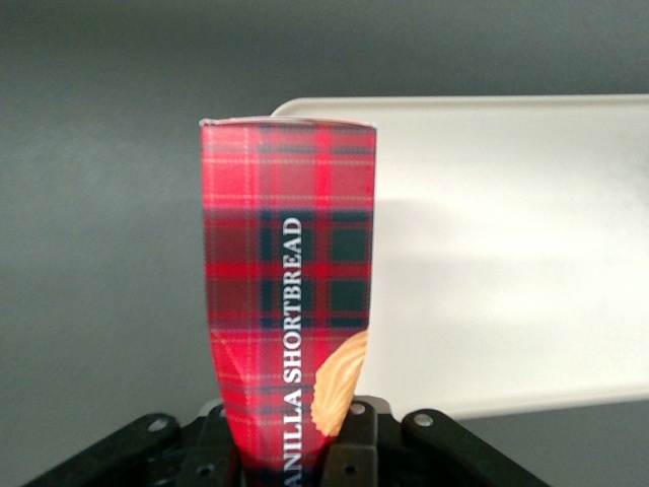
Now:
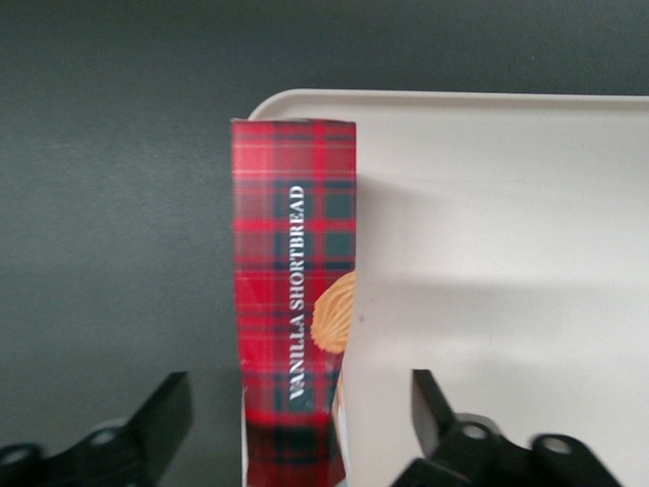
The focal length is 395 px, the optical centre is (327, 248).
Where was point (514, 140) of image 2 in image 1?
[457, 131]
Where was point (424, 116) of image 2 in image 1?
[391, 115]
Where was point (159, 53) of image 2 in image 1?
[194, 74]
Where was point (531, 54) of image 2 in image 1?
[468, 66]
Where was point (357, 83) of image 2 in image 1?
[341, 92]
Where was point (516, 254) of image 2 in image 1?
[460, 213]
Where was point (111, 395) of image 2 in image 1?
[174, 328]
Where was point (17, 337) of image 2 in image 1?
[103, 289]
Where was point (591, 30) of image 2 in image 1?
[510, 48]
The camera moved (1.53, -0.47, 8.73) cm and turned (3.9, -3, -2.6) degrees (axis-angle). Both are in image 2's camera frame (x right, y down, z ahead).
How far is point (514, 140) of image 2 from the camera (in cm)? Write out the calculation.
In image 1: (457, 131)
Lens distortion: small
With the camera's turn undone = (457, 131) rotated by (-3.9, 3, 2.6) degrees = (482, 164)
Shift in x = 482 - 514 = -32 px
Pixels from centre = 482 - 327 = 155 px
Depth = (focal length * move right - pixels from centre * move ahead) / shift = (395 * 1.53 - 155 * 8.73) / (-32) = (604.35 - 1353.15) / (-32) = -748.8 / (-32) = 23.4 cm
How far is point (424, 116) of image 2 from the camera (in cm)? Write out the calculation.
In image 1: (391, 115)
Lens distortion: small
With the camera's turn undone = (391, 115) rotated by (-3.9, 3, 2.6) degrees = (416, 147)
Shift in y = 147 - 116 = 31 px
Pixels from centre = 147 - 248 = -101 px
Depth = (focal length * move down - pixels from centre * move ahead) / shift = (395 * (-0.47) - (-101) * 8.73) / 31 = (-185.65 - (-881.73)) / 31 = 696.08 / 31 = 22.5 cm
